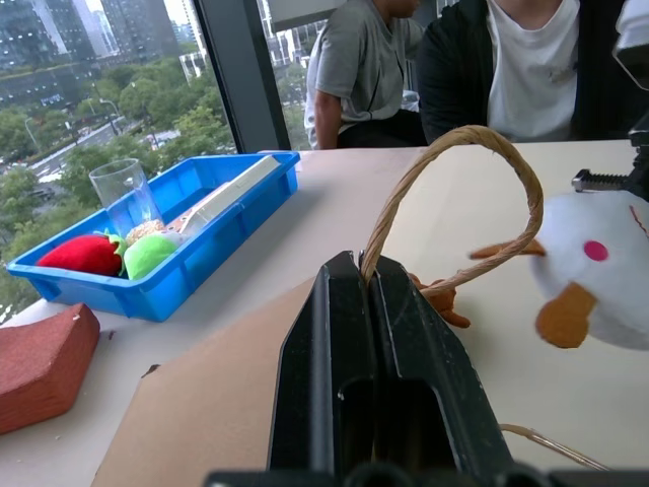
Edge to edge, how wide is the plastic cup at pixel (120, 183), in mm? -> About 57 mm across.
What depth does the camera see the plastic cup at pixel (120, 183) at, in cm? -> 48.4 cm or so.
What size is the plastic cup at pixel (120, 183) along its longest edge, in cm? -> I'd guess 8.8 cm.
